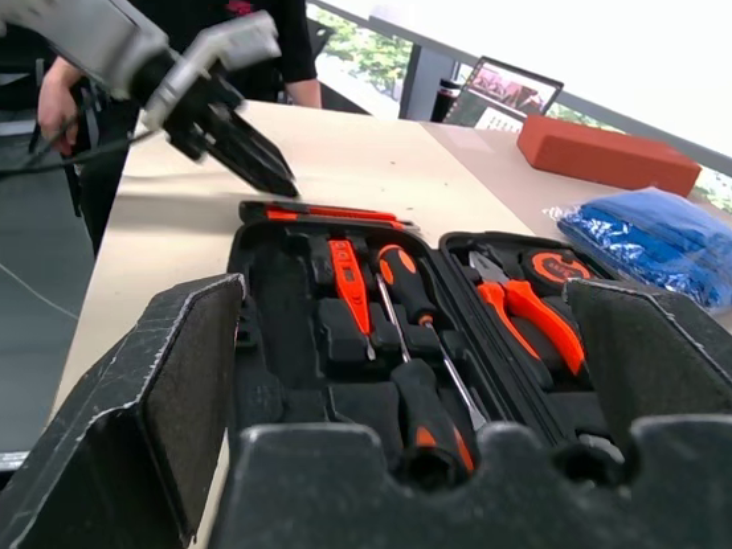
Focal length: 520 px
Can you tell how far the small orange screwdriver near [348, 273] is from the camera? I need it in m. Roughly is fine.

0.35 metres

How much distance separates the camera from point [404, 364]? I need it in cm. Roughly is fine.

28 centimetres

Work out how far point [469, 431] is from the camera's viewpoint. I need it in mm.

257 millimetres

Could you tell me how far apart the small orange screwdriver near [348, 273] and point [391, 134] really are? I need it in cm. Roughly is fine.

44 centimetres

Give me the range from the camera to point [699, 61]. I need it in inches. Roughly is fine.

33 inches

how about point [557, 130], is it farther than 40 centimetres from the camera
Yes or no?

yes

